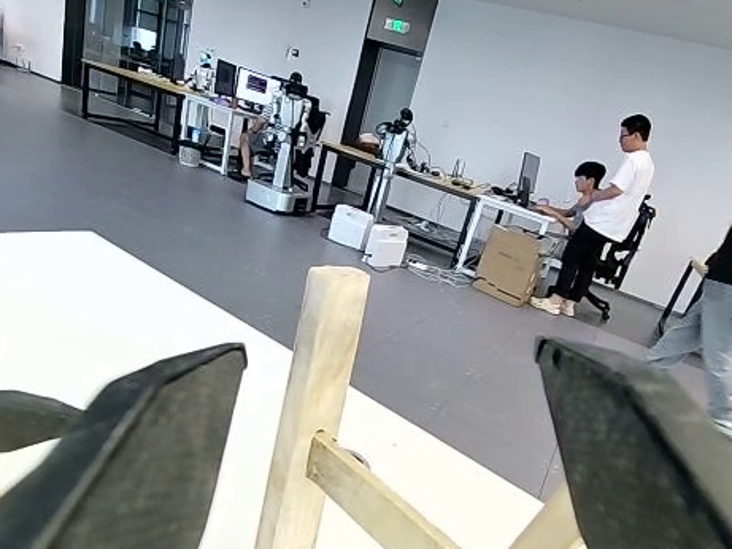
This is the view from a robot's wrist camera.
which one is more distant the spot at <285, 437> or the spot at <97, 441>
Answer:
the spot at <285, 437>
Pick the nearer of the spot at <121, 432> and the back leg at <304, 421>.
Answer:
the spot at <121, 432>
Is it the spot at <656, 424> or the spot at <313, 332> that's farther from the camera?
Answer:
the spot at <313, 332>
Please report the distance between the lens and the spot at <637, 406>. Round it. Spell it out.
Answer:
six centimetres
